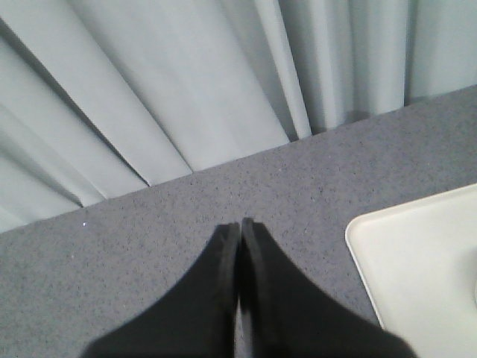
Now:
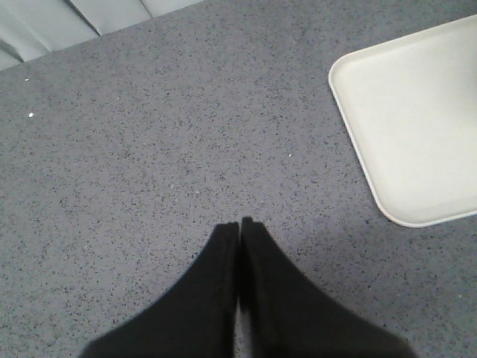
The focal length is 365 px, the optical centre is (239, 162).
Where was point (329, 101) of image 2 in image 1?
[347, 256]
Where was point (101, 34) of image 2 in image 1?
[151, 185]
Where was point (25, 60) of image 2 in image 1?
[85, 206]
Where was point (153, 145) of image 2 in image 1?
hidden
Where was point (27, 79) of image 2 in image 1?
[85, 222]
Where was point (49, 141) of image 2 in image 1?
[101, 283]
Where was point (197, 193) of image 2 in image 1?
hidden
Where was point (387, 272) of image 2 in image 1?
out of view
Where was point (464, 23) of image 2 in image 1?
[457, 192]
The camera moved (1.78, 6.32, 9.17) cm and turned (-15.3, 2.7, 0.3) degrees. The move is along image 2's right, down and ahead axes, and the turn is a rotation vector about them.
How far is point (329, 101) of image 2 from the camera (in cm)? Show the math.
Same point in image 1: (347, 256)
Lens distortion: small
With the camera's turn undone = (347, 256) rotated by (15.3, -2.7, -0.3) degrees = (326, 155)
Disparity in y = 155 − 101 = 54 px
Pixels from centre = 155 − 162 = -7 px
Depth = (focal length × move down − pixels from centre × move ahead) ÷ disparity = (365 × 6.32 − (-7) × 9.17) ÷ 54 = (2306.8 − (-64.19)) ÷ 54 = 2370.99 ÷ 54 = 43.9 cm
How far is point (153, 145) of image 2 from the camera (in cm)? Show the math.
Same point in image 1: hidden, so can't triangulate
Depth ≈ 46.8 cm
